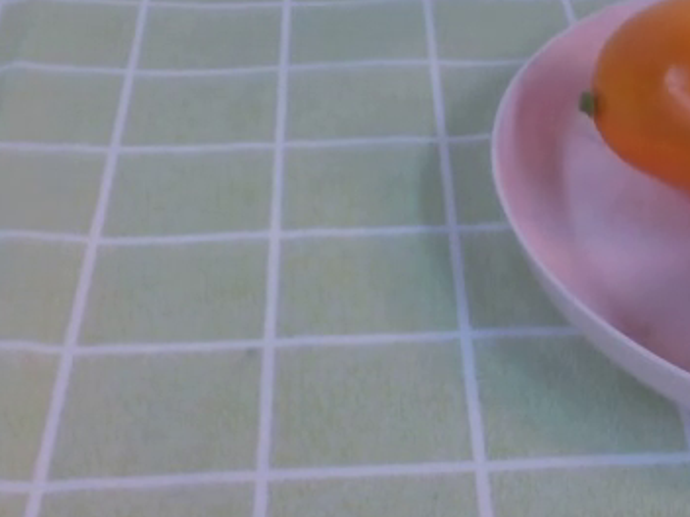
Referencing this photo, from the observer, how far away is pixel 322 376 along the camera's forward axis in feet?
0.91

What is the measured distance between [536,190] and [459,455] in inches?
3.39

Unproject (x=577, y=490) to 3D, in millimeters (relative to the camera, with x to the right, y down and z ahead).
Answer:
(49, 49, 249)

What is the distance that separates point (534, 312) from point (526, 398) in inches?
1.09

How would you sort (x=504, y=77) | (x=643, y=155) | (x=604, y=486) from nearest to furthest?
(x=604, y=486) < (x=643, y=155) < (x=504, y=77)

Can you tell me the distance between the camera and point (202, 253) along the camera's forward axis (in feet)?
1.02

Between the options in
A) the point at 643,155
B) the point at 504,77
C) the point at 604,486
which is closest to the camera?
the point at 604,486

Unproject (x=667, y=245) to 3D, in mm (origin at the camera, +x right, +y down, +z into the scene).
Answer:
(82, -3, 297)

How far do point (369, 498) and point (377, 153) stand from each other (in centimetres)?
11.8

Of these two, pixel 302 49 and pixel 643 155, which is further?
pixel 302 49

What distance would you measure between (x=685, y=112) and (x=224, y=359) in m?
0.13

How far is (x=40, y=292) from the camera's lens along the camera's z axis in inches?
11.99

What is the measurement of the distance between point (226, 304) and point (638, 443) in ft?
0.35

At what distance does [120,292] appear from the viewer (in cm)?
30.3

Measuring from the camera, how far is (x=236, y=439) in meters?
0.27

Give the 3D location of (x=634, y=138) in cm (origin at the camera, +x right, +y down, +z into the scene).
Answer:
(7.2, -3.0, 29.2)

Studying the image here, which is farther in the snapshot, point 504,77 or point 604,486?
point 504,77

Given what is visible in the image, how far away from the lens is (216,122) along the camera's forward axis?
1.159 feet

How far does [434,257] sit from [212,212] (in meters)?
0.06

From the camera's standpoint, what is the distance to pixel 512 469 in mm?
255

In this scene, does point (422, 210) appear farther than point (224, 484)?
Yes

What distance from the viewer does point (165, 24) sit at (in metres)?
0.39

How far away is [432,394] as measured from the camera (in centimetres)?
27.1
